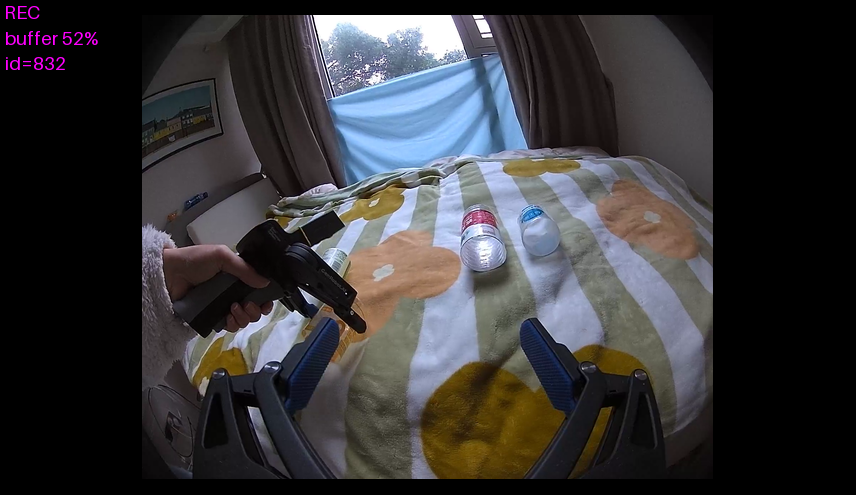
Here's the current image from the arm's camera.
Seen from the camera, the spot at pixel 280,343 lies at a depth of 28.1cm.
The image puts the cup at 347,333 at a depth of 23.9cm.
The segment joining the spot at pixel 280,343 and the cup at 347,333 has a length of 16.1cm.
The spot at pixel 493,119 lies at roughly 101.3cm from the camera.
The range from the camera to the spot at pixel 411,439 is 15.3cm.
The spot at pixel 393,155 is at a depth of 118.1cm.
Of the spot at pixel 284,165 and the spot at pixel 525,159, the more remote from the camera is the spot at pixel 284,165.
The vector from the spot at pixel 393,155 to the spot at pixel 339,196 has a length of 49.4cm.
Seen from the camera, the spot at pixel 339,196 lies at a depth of 86.9cm.
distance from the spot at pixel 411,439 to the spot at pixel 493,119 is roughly 133.7cm
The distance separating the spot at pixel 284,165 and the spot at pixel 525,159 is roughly 131.9cm.
